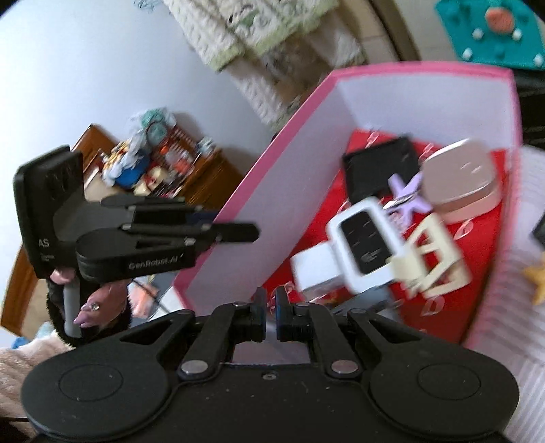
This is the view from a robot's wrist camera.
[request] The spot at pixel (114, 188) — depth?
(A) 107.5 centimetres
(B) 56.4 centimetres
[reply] A
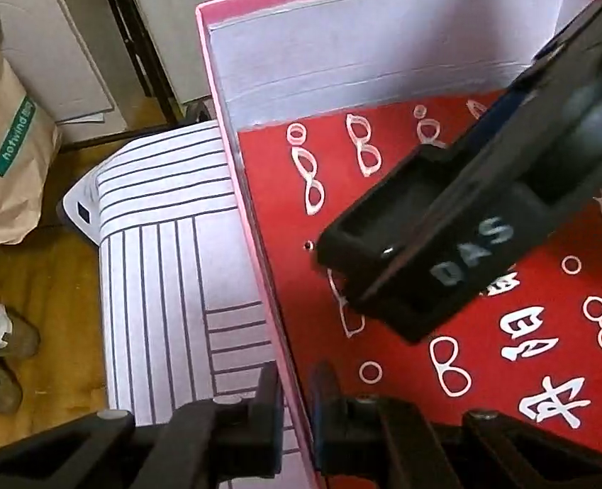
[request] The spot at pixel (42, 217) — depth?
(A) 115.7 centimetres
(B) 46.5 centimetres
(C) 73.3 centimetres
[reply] A
